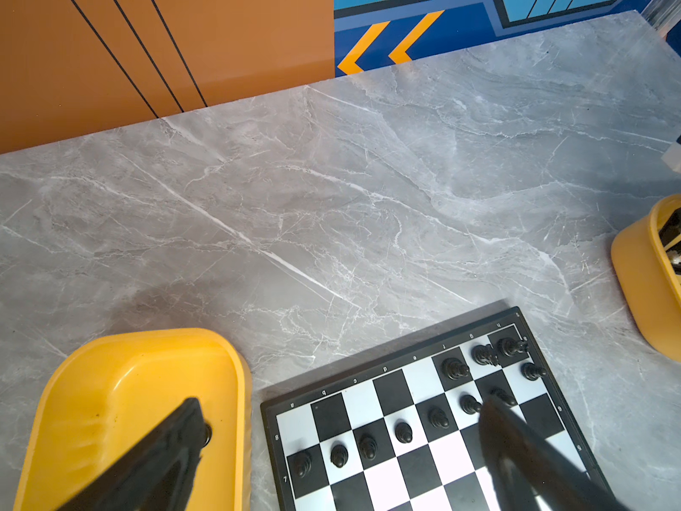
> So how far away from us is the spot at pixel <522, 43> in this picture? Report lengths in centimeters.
45.7
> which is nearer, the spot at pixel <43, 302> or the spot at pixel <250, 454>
spot at pixel <250, 454>
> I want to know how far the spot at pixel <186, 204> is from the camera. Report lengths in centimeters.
36.4
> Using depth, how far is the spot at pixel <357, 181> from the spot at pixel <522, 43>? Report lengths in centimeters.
36.8
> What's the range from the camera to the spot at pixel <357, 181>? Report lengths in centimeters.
37.5
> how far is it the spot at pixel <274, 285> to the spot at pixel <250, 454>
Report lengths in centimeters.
15.2
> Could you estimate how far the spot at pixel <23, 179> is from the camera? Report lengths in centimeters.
37.6
